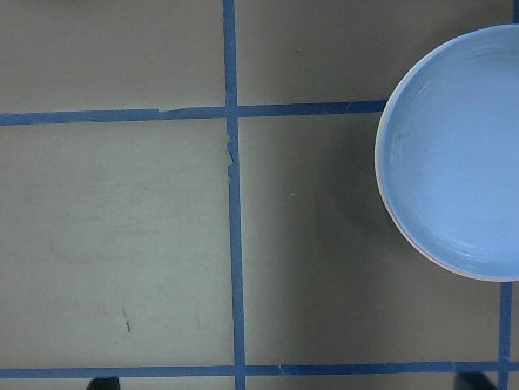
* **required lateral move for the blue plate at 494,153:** Right.
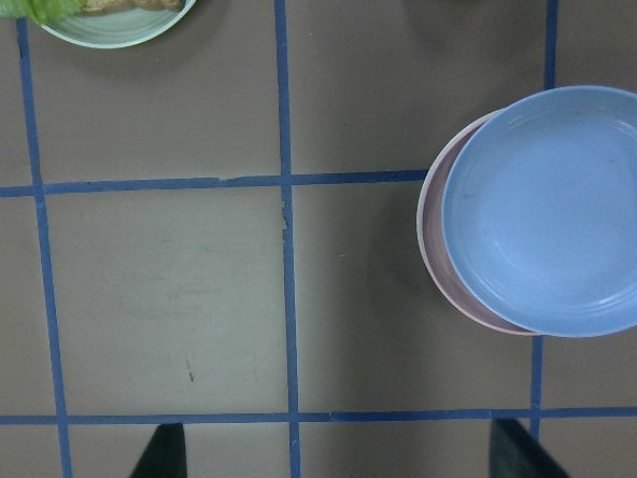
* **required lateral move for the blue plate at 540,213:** Right.
